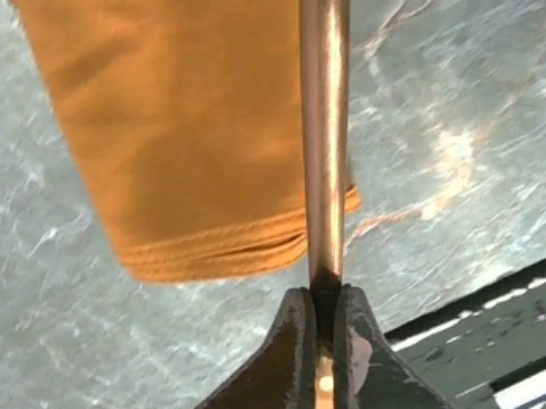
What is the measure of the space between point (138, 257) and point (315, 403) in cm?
13.9

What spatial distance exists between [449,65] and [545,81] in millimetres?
38

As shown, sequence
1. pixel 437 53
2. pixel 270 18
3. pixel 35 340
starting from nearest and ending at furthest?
pixel 270 18
pixel 437 53
pixel 35 340

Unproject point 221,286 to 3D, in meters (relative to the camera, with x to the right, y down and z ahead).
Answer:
(-0.018, 0.030, 0.255)

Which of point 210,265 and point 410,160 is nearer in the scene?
point 210,265

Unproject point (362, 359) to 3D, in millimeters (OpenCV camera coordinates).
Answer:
(13, 23, 101)

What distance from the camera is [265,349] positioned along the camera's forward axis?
108 mm

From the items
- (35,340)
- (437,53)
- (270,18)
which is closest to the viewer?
(270,18)

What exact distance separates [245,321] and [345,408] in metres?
0.18

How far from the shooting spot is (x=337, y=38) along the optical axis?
0.13 metres

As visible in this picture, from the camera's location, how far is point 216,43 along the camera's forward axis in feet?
0.65

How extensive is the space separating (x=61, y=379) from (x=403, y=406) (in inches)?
8.09

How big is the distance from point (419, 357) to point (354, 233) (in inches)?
2.63

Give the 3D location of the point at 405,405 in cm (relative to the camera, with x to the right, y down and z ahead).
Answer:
(1.6, 2.5, 8.3)

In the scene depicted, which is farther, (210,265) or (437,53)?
(437,53)

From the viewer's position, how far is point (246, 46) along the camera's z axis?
19.6 cm

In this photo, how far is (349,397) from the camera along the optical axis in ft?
0.28

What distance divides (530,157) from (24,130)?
0.18 metres

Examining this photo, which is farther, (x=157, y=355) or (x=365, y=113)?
(x=157, y=355)

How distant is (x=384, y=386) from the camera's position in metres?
0.09

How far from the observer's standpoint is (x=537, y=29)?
0.762ft

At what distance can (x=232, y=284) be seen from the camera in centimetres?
25.5

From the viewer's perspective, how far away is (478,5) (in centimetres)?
22.6
